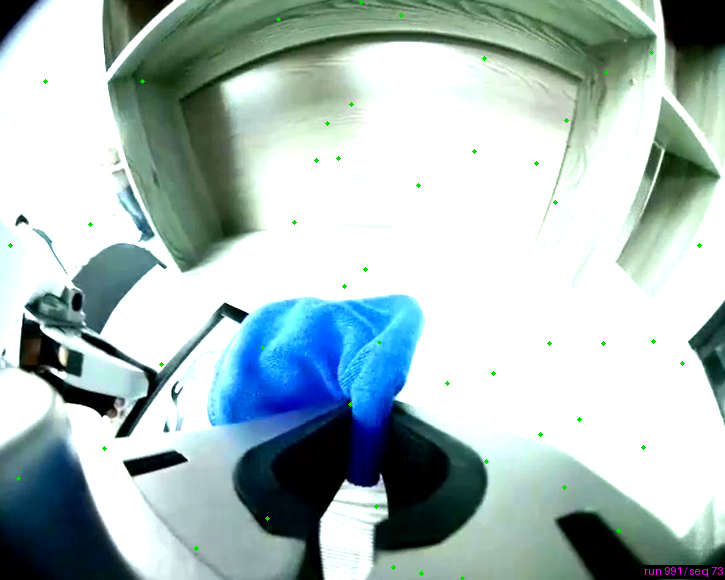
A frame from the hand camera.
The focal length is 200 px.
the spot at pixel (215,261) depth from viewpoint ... 291mm
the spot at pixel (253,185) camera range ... 301mm
